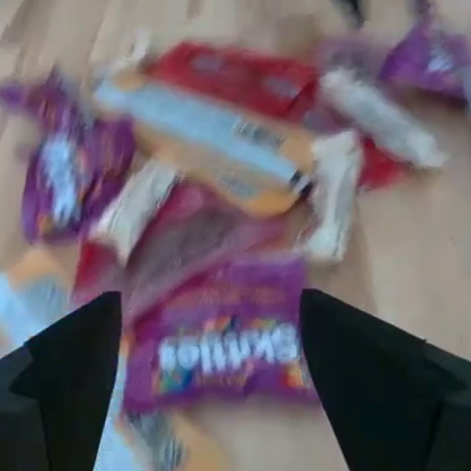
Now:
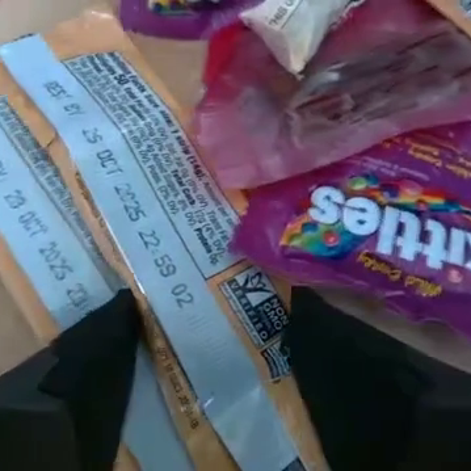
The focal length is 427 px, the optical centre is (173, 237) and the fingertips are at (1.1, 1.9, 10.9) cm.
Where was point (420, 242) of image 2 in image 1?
[225, 354]
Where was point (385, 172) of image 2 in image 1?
[187, 316]
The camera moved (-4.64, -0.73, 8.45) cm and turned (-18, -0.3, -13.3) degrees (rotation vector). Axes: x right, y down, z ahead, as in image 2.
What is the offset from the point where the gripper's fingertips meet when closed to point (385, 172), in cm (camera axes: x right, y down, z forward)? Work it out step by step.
Same point in image 1: (187, 316)
Lens distortion: small
Corrected for the turn = (187, 316) rotated by (18, 0.3, 13.3) degrees = (186, 183)
Shift in x = 186 - 385 = -199 px
Pixels from centre = 186 - 173 = 13 px
Depth = (focal length * move right - pixels from centre * move ahead) / shift = (427 * (-4.64) - 13 * 8.45) / (-199) = (-1981.28 - 109.85) / (-199) = -2091.13 / (-199) = 10.5 cm
Right of the camera = (x - centre x) * depth / focal length = (385 - 173) * 10.5 / 427 = 5.2 cm
Down from the camera = (y - centre y) * depth / focal length = (172 - 237) * 10.5 / 427 = -1.6 cm
Offset = (right, down, depth) - fingertips = (5.2, -1.6, 10.5) - (1.1, 1.9, 10.9) = (4.1, -3.5, -0.4) cm
Between the fingers? no
